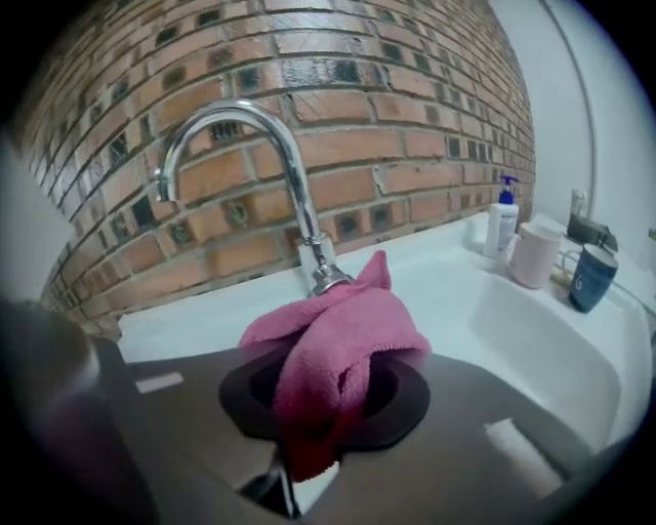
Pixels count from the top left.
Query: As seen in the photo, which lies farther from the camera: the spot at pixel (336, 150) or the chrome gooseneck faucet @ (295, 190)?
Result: The spot at pixel (336, 150).
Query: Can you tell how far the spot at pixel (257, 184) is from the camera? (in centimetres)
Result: 18.9 cm.
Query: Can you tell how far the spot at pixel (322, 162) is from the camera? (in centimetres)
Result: 19.9 cm.
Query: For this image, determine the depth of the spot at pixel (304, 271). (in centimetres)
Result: 18.4 cm.
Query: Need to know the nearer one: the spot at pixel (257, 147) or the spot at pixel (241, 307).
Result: The spot at pixel (257, 147).
